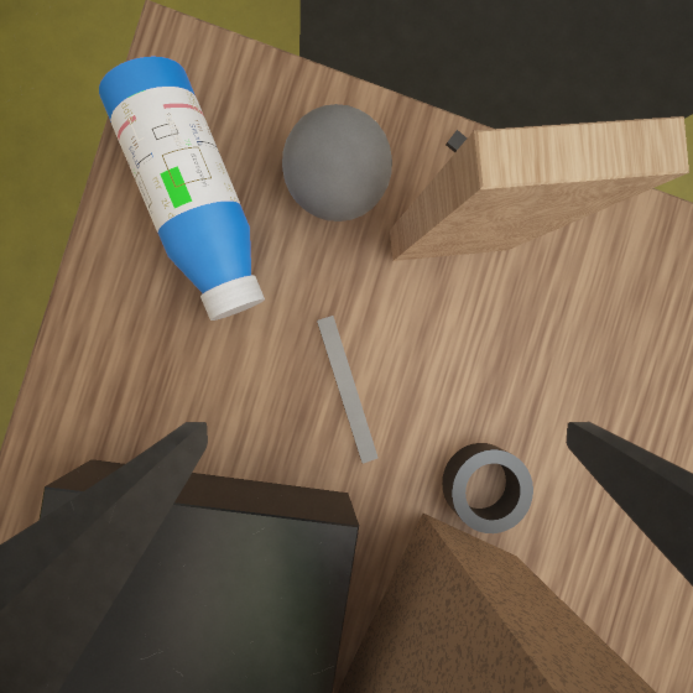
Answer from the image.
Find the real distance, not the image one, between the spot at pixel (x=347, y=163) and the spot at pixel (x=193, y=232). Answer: 79 mm
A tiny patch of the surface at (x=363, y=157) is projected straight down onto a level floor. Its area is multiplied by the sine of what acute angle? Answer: 66°
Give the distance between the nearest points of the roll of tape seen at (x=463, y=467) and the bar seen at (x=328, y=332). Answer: 41 mm
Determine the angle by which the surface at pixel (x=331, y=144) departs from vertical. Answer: 80°
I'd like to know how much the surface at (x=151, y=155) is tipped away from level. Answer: 21°
